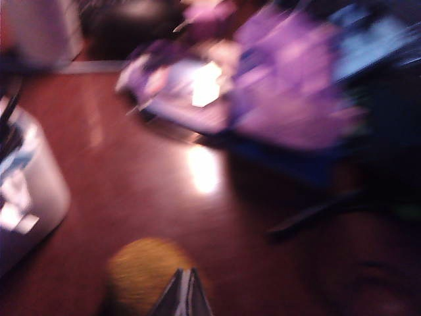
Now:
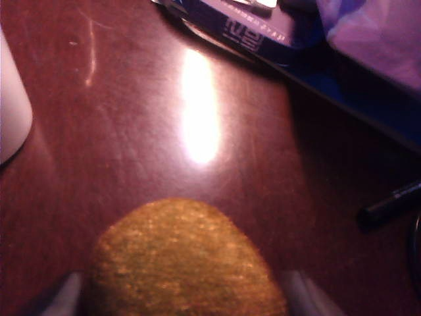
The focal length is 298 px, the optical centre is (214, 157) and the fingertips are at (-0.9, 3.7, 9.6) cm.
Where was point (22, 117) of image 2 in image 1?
[64, 199]
